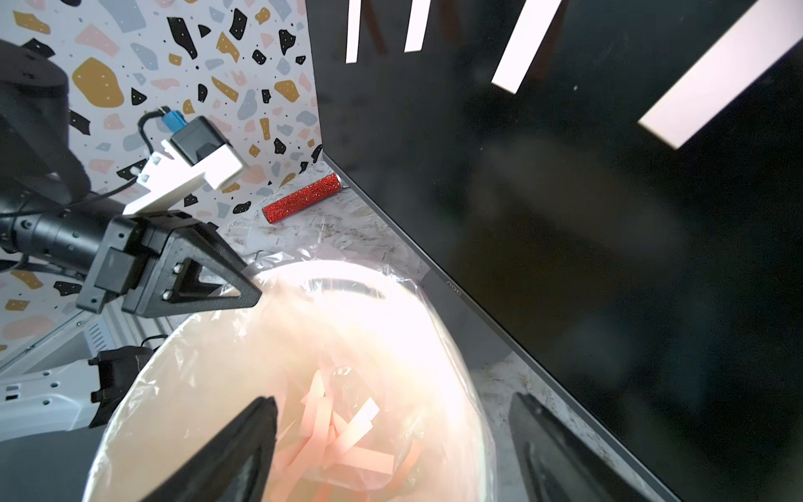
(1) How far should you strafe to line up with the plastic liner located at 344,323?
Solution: 5.7 centimeters left, approximately.
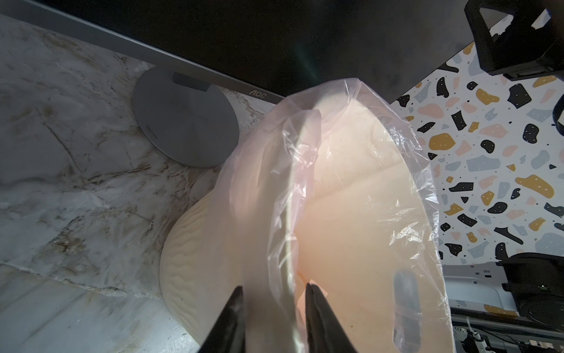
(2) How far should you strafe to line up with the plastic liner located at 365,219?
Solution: 11.9 centimeters right, approximately.
